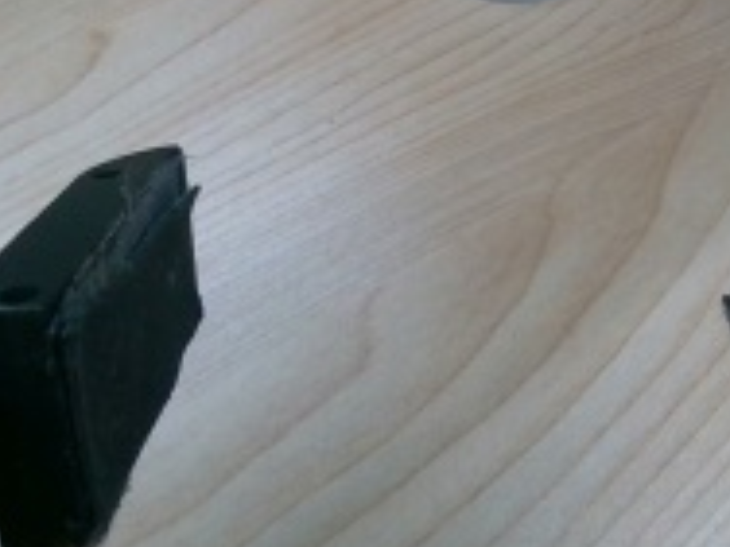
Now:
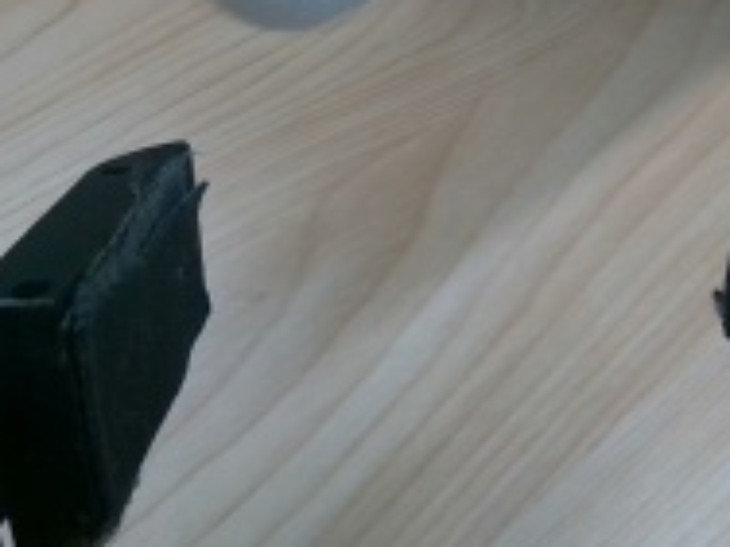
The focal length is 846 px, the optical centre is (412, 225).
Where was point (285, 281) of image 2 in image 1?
[525, 260]
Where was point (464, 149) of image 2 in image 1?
[696, 137]
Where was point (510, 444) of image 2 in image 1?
out of view
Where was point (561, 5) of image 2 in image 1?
out of view
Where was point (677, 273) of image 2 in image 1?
out of view
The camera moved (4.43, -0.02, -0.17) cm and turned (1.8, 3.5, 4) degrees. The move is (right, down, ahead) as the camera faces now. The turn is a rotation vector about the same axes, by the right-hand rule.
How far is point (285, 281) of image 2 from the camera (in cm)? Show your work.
Same point in image 1: (525, 260)
Lens distortion: small
Without the rotation = (525, 260) rotated by (-1.8, -3.5, -4) degrees = (476, 280)
Shift in x = 476 - 285 = 191 px
Pixels from centre = 476 - 412 = 64 px
Depth = (focal length * move right - pixels from centre * move ahead) / shift = (846 * 4.43 - 64 * (-0.17)) / 191 = (3747.78 - (-10.88)) / 191 = 3758.66 / 191 = 19.7 cm
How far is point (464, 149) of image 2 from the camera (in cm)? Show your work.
Same point in image 1: (696, 137)
Lens distortion: small
Without the rotation = (696, 137) rotated by (-1.8, -3.5, -4) degrees = (633, 148)
Shift in x = 633 - 464 = 169 px
Pixels from centre = 633 - 412 = 221 px
Depth = (focal length * move right - pixels from centre * move ahead) / shift = (846 * 4.43 - 221 * (-0.17)) / 169 = (3747.78 - (-37.57)) / 169 = 3785.35 / 169 = 22.4 cm
